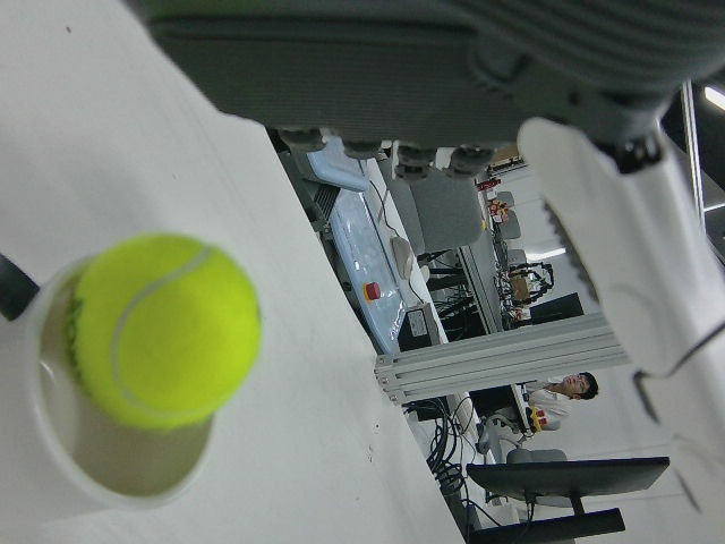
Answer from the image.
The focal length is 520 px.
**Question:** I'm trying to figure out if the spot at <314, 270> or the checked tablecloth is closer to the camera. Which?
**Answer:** Checked tablecloth not found

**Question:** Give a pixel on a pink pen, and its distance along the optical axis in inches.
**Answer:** Not found

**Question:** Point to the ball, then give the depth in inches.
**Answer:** <160, 329>, 6.3 in

